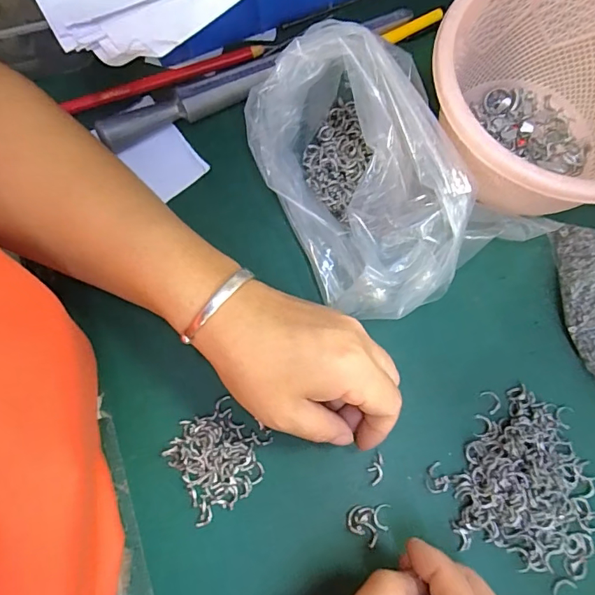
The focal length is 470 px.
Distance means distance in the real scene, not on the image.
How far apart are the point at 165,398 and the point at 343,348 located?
0.418 ft

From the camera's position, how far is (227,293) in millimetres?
234

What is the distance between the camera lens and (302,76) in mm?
267

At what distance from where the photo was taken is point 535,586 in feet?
0.885

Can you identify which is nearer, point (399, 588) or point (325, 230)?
point (399, 588)

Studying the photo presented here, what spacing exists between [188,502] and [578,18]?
1.252 feet

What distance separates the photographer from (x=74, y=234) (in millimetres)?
238

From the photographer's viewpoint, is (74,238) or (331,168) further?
(331,168)

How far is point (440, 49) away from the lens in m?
0.252

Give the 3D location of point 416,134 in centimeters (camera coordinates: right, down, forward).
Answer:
(6.1, -8.4, 24.0)

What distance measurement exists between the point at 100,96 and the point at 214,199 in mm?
114

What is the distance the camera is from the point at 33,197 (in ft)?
0.762

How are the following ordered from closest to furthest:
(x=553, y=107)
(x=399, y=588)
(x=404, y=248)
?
(x=399, y=588)
(x=404, y=248)
(x=553, y=107)

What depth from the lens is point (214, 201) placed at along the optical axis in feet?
1.067

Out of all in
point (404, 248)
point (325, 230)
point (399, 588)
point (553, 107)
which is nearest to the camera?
point (399, 588)

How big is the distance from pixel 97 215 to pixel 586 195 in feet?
0.805

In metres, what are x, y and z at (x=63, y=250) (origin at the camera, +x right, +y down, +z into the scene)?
(-0.124, -0.025, 0.247)

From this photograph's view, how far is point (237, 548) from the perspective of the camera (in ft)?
0.892

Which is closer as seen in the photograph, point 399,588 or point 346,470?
point 399,588

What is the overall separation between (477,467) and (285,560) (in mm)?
125

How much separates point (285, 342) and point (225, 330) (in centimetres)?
3.0

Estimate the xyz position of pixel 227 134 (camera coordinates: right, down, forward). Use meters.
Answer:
(-0.050, -0.117, 0.335)

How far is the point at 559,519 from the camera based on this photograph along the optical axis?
269 mm
